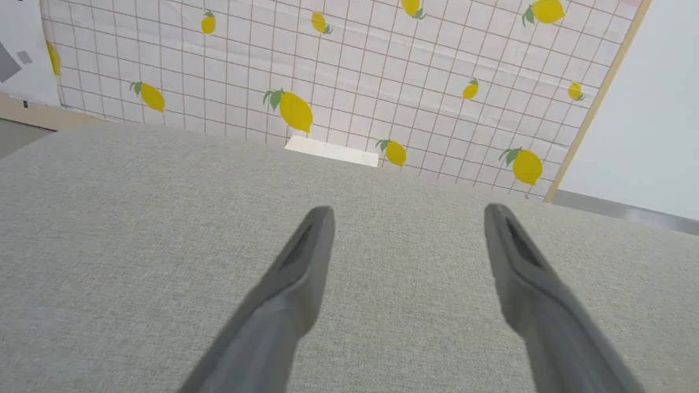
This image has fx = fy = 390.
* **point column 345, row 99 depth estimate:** 89.3 centimetres
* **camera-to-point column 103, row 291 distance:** 24.3 centimetres
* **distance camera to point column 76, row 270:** 25.4 centimetres
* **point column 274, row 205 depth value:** 33.6 centimetres
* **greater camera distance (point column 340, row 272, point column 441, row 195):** Point column 441, row 195
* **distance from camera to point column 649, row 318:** 28.3 centimetres
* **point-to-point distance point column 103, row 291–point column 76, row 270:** 2.8 centimetres
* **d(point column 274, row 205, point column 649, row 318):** 32.4 centimetres
